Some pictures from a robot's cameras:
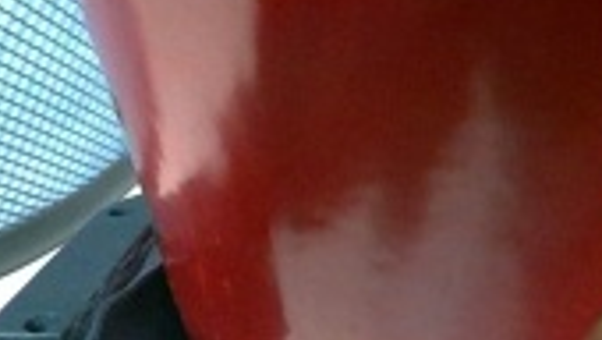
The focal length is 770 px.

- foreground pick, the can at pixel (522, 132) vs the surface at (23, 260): can at pixel (522, 132)
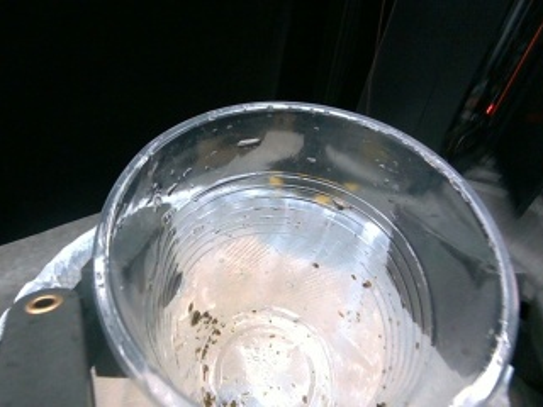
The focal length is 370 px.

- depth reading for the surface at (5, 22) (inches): 30.6
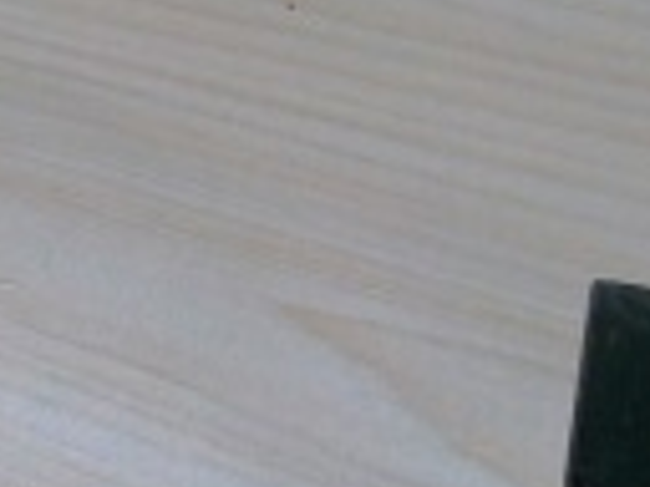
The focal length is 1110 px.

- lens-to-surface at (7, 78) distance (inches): 8.8
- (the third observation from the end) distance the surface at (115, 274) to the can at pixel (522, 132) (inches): 2.1
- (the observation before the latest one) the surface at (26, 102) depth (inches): 35.0
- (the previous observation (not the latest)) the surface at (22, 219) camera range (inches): 41.4
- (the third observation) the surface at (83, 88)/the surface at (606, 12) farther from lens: surface at (606, 12)
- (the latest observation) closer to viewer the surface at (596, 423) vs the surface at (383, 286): surface at (596, 423)
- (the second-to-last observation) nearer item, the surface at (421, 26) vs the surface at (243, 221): surface at (243, 221)
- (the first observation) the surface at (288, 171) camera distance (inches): 1.8
